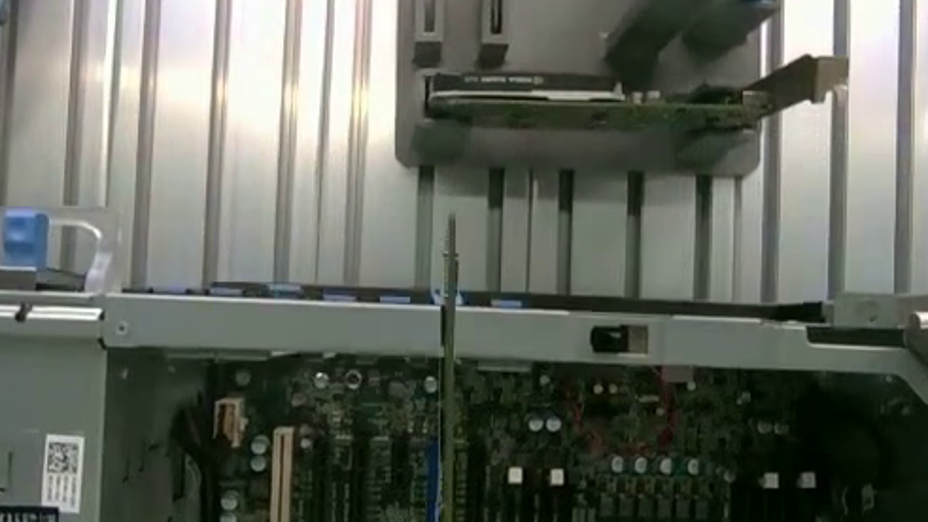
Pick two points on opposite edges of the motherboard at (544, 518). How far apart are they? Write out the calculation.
Real size ≈ 28.1 cm
Endpoints: (207, 515), (731, 521)
Apparent size = √((731 - 207)² + (521 - 515)²) = 524 px
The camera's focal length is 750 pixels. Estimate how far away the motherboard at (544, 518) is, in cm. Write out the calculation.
Depth = focal length × real size / apparent size = 750 × 28.1 / 524 = 40.2 cm
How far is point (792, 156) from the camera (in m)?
0.43
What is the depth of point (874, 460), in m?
0.36
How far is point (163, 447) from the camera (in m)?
0.32
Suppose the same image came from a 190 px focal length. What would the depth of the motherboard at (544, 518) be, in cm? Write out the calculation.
Depth = focal length × real size / apparent size = 190 × 28.1 / 524 = 10.2 cm
